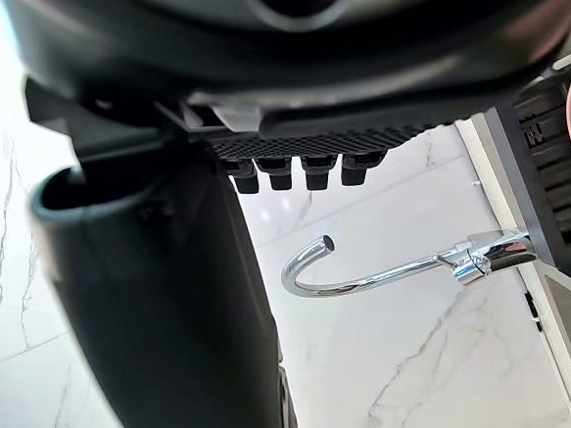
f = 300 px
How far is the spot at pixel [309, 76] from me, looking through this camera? Its depth is about 4.7 cm.
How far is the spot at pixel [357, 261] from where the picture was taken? It's 56.3 cm away.
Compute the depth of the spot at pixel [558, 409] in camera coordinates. Roughly 49.1 cm from the viewpoint.
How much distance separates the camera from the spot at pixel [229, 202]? About 6.3 cm from the camera.
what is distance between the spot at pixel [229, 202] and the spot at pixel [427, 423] It's about 72.9 cm.
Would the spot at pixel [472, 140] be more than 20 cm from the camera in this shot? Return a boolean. True
